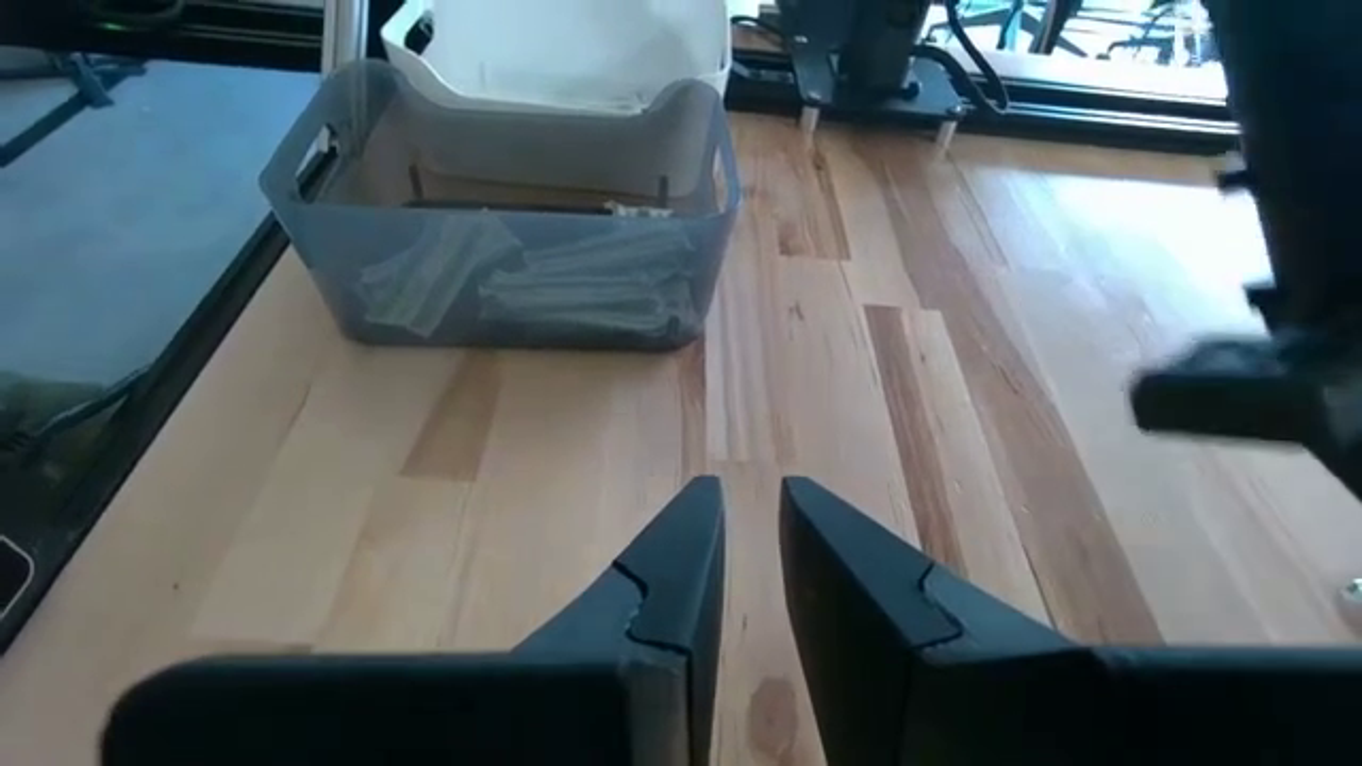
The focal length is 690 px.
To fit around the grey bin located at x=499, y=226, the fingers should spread 18.7 centimetres.
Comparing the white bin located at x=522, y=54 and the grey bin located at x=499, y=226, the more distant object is the white bin.
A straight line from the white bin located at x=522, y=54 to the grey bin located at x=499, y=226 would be 26.7 centimetres long.
